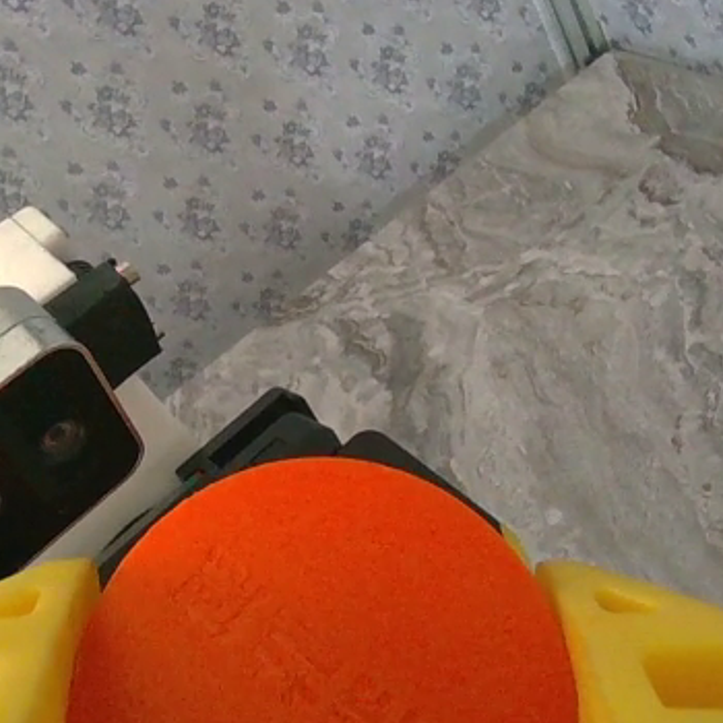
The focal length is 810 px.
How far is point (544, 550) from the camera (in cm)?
46.3
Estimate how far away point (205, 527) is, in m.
0.084
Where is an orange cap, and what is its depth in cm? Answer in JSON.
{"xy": [321, 631], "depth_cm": 7.7}
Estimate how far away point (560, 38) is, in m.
0.819
